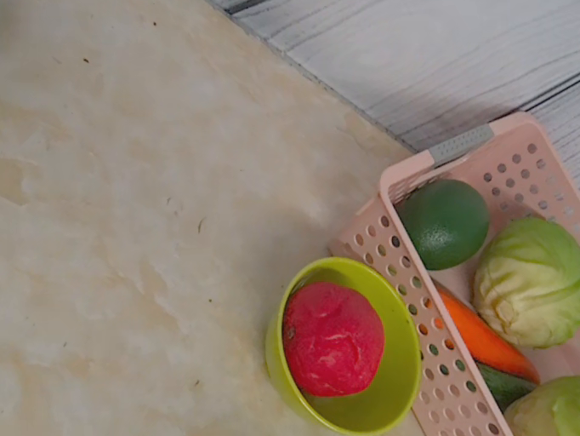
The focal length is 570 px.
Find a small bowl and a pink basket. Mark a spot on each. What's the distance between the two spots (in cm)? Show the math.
Small bowl: at (366, 412), depth ≈ 38.2 cm
Pink basket: at (503, 157), depth ≈ 50.5 cm
Offset in the image plane ≈ 23.8 cm
Depth offset = 50.5 - 38.2 = 12.3 cm
Straight-line distance = √(offset in the image plane² + depth offset²) = √(23.8² + 12.3²) = 26.8 cm
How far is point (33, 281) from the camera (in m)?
0.34
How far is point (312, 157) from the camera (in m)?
0.47
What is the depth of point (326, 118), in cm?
49.2
